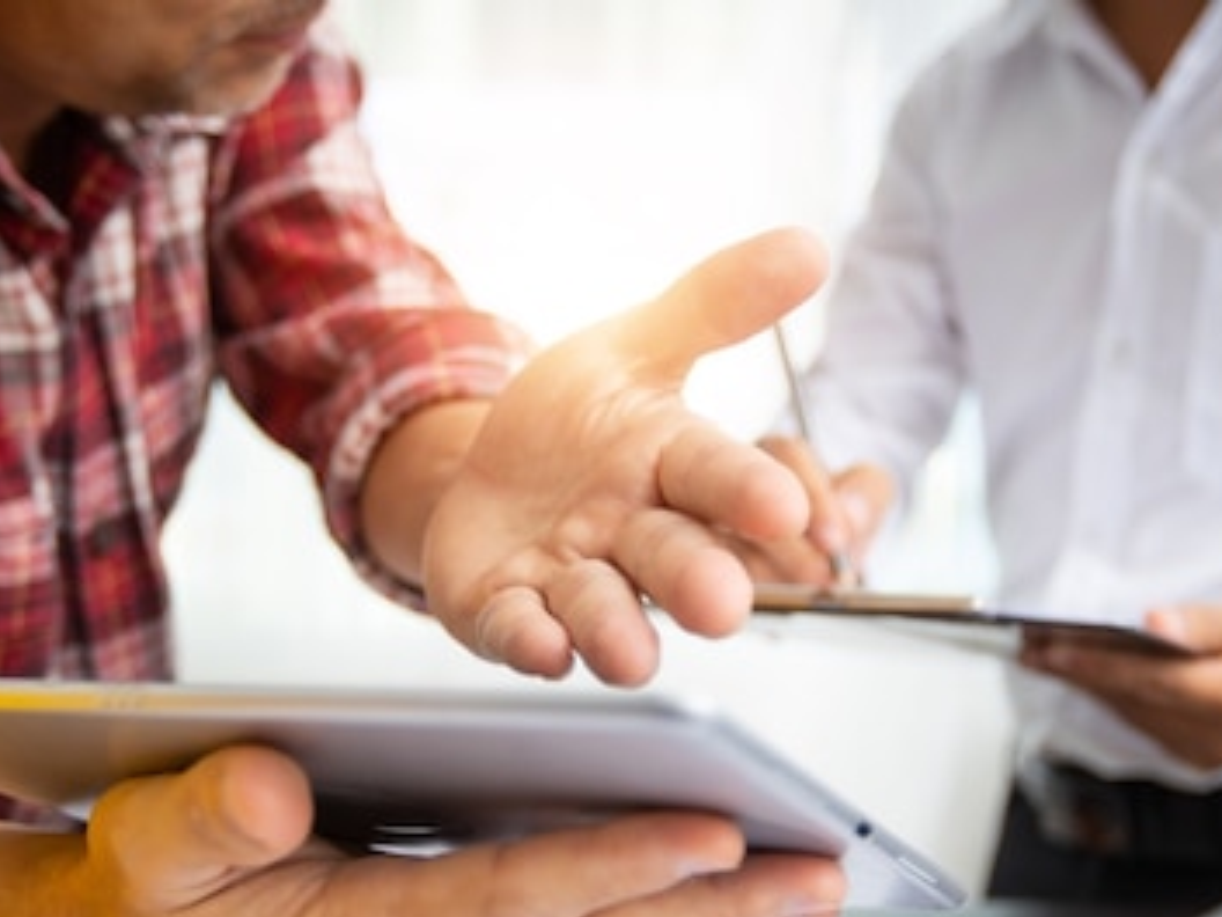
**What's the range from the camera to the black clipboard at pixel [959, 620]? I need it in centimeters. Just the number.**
77.2

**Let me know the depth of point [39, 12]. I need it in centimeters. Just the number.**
75.0

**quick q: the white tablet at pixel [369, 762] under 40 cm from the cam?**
no

